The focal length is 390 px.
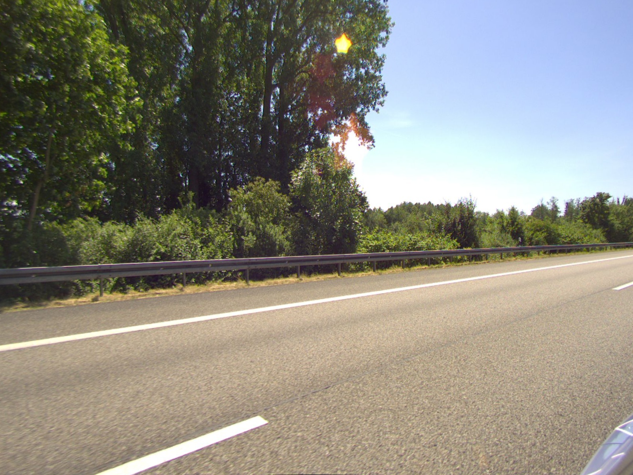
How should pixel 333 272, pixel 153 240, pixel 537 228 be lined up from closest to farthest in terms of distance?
pixel 153 240
pixel 333 272
pixel 537 228

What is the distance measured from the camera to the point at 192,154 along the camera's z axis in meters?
30.0

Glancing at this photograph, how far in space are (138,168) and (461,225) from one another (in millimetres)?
21574

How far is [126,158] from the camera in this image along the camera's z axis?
2665cm

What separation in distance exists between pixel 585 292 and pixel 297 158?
32789mm

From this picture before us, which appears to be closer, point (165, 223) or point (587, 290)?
point (587, 290)

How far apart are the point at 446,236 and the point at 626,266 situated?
29.3ft

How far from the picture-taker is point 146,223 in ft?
39.8

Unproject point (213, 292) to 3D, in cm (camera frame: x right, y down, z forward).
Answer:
(-255, 130, 969)

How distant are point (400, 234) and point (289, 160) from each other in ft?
67.4

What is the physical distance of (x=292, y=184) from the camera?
17540 millimetres

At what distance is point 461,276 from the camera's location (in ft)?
44.2

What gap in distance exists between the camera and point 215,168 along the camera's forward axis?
34533 millimetres

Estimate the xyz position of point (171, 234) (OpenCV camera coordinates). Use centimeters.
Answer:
(-467, -8, 1262)

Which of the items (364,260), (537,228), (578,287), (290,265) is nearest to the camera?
(578,287)

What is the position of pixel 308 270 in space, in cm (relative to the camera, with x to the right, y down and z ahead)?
(-33, 128, 1573)

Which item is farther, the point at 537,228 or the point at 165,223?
the point at 537,228

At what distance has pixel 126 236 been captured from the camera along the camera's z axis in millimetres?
12040

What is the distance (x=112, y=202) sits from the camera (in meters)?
27.1

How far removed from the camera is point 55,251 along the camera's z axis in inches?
418

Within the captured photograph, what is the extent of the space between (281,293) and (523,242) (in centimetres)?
2669

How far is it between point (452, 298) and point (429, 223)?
15.2 m

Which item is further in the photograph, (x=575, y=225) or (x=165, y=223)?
(x=575, y=225)
